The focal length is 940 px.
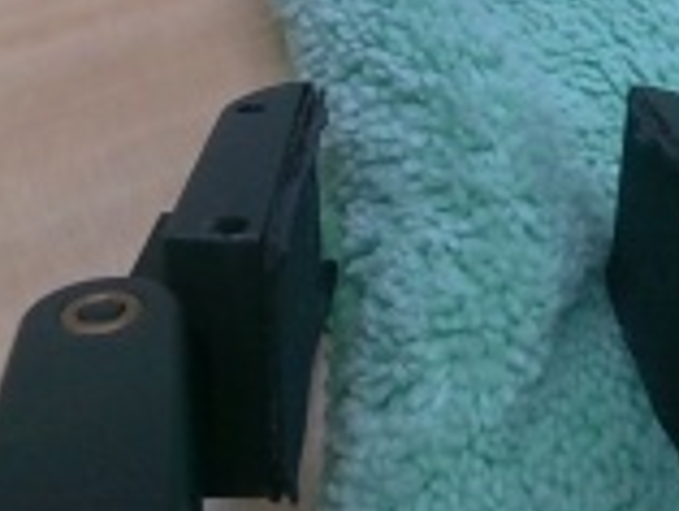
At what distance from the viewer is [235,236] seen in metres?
0.08

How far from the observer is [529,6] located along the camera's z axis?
0.12 metres

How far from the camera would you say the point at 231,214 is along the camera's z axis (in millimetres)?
80

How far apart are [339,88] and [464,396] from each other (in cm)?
3.7

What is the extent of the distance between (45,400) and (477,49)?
0.07m

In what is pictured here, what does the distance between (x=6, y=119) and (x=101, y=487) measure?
2.86 inches

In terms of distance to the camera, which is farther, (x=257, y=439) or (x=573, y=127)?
(x=573, y=127)

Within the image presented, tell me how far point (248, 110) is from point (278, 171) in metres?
0.01

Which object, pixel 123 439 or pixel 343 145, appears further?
pixel 343 145

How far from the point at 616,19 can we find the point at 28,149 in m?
0.07

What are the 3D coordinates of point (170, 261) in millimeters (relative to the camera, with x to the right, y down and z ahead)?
(-14, 0, 78)

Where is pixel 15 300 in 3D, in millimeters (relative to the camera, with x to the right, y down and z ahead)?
(-37, 5, 111)

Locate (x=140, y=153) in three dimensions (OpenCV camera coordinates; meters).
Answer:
(-0.024, -0.013, 0.118)

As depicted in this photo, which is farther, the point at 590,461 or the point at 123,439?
the point at 590,461

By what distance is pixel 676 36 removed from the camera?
11.3 centimetres

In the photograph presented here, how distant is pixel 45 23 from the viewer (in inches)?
4.93

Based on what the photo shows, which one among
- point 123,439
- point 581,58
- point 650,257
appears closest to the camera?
point 123,439

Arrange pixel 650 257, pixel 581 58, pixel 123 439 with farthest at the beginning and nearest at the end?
pixel 581 58
pixel 650 257
pixel 123 439

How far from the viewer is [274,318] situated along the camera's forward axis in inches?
3.07

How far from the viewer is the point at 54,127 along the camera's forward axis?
119 mm

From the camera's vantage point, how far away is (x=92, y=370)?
0.227ft

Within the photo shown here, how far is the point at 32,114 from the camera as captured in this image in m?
0.12
